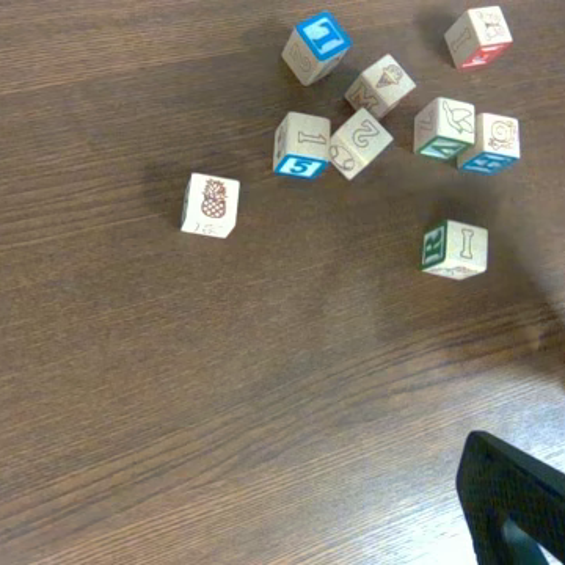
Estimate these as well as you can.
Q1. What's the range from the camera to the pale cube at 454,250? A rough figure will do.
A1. 0.34 m

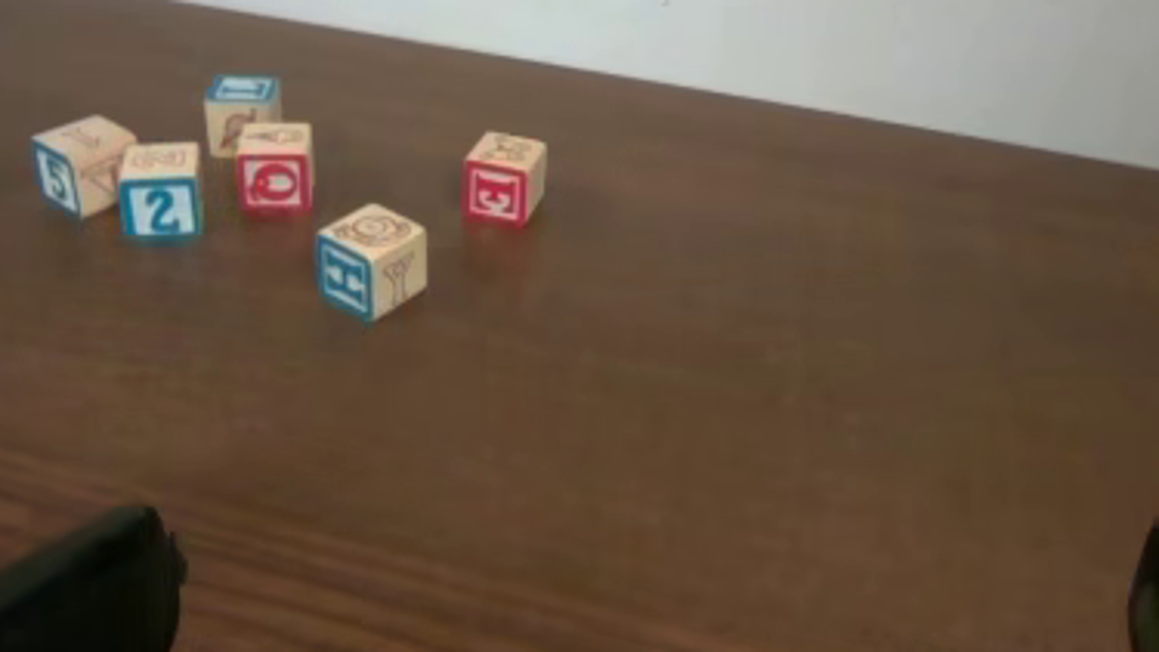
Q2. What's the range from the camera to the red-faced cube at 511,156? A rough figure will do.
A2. 0.46 m

